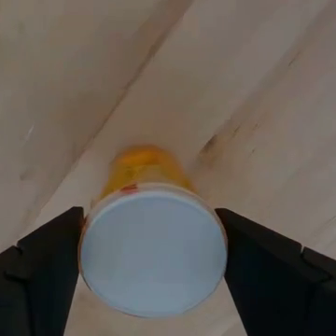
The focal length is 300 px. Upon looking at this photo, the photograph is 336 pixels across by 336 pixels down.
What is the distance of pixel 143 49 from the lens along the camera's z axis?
0.14m

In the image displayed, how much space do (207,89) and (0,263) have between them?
11.8 centimetres

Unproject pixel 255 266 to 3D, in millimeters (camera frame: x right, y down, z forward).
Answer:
(22, 25, 81)

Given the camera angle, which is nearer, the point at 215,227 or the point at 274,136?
the point at 215,227

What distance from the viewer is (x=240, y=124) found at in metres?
0.16

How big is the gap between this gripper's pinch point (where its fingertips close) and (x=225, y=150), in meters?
0.07

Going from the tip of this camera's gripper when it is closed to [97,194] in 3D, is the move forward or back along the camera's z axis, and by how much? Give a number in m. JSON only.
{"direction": "forward", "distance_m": 0.050}

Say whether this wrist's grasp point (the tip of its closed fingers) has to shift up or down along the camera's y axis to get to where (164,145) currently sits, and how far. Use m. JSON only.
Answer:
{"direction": "up", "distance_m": 0.031}

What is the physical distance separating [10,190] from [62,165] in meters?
0.03

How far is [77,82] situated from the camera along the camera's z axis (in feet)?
0.45

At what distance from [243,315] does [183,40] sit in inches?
4.38

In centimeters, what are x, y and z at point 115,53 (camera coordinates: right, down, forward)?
(-2.4, -5.2, 13.5)

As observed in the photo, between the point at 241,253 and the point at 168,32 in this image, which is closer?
the point at 241,253

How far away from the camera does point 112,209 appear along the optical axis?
0.09 m

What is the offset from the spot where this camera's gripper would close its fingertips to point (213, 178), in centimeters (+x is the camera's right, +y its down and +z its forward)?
(2.9, -1.4, 5.5)

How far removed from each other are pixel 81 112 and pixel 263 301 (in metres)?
0.11

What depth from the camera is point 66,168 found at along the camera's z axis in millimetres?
152

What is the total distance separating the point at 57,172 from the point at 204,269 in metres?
0.09

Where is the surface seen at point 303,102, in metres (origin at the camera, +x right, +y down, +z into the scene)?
(0.064, -0.032, 0.156)

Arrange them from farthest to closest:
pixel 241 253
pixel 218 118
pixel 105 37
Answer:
1. pixel 218 118
2. pixel 105 37
3. pixel 241 253

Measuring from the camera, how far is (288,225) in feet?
0.59

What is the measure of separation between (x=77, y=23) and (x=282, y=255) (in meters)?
0.12

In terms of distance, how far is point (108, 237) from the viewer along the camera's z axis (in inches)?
3.57

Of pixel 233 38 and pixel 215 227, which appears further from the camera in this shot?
pixel 233 38

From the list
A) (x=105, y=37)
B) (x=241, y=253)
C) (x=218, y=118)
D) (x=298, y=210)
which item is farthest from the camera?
(x=298, y=210)

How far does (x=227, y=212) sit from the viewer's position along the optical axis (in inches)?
4.07

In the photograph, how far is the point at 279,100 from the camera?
154 mm
